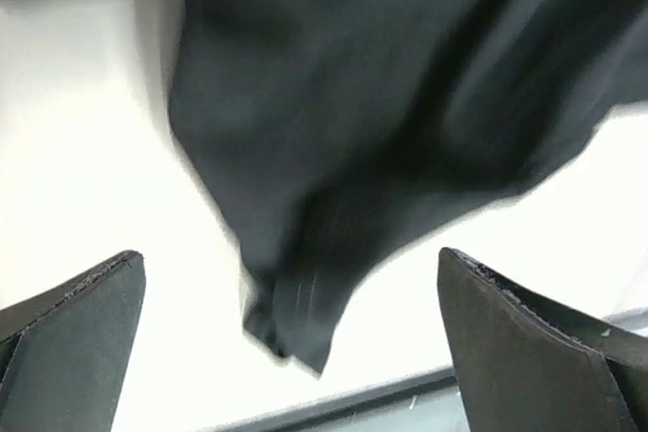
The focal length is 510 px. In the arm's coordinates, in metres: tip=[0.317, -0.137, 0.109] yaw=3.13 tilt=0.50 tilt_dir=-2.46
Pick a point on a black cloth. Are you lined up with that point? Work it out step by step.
Black cloth: at (400, 53)
Where the gripper would land: (216, 150)
Offset right in the picture ≈ 0.085 m
Offset up in the picture ≈ 0.030 m
Picture right, in the arm's axes = (cos(yaw), sin(yaw)) = (cos(3.13), sin(3.13)) = (-1.000, 0.012)
Picture up, in the arm's axes = (-sin(yaw), cos(yaw)) = (-0.012, -1.000)
Move = offset right · picture right + offset up · picture up = 0.085 · (-1.000, 0.012) + 0.030 · (-0.012, -1.000) = (-0.085, -0.029) m
Goal = tip + move = (0.317, -0.137) + (-0.085, -0.029) = (0.232, -0.166) m
Length of the move = √((-0.085)² + (-0.029)²) = 0.090 m
Lined up (within 0.02 m)? 0.090 ≥ 0.02, so no
